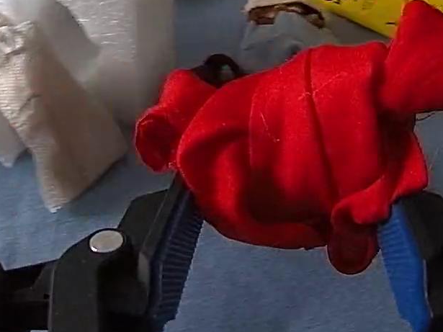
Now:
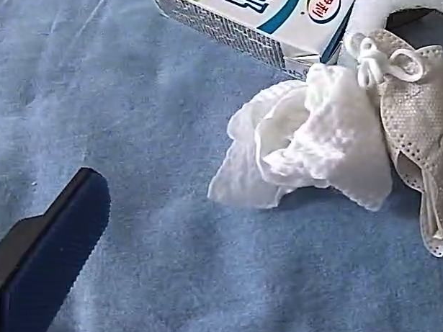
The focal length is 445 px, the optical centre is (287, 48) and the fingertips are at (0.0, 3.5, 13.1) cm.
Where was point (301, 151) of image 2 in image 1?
out of view
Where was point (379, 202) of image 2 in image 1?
[10, 158]
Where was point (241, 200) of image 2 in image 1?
out of view
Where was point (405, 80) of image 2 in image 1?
[5, 52]
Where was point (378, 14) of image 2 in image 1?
[4, 0]
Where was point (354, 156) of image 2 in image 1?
out of view
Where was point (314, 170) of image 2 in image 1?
out of view
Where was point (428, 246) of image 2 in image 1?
[49, 201]
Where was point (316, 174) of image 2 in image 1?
out of view
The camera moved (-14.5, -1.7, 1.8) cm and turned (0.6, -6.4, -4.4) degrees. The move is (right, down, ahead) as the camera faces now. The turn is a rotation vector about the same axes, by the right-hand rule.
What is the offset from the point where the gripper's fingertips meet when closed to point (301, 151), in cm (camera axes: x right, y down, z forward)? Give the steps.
Match in image 1: out of view, so can't triangulate
Estimated depth: about 15.7 cm
Right of the camera = (x - centre x) * depth / focal length = (301 - 287) * 15.7 / 445 = 0.5 cm
Down from the camera = (y - centre y) * depth / focal length = (151 - 48) * 15.7 / 445 = 3.6 cm
From the fingertips = (right, down, depth) - fingertips = (0.5, 3.6, 15.7) - (0.0, 3.5, 13.1) = (0.5, 0.1, 2.6) cm
Is that point where the fingertips would close? no
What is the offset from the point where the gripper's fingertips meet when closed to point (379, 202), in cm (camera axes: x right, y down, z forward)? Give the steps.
Match in image 1: (10, 158)
Lens distortion: too large to triangulate
Estimated depth: about 16.2 cm
Right of the camera: about 3.5 cm
Down from the camera: about 6.0 cm
From the fingertips = (right, down, depth) - fingertips = (3.5, 6.0, 16.2) - (0.0, 3.5, 13.1) = (3.5, 2.5, 3.1) cm
Is that point where the fingertips would close? no
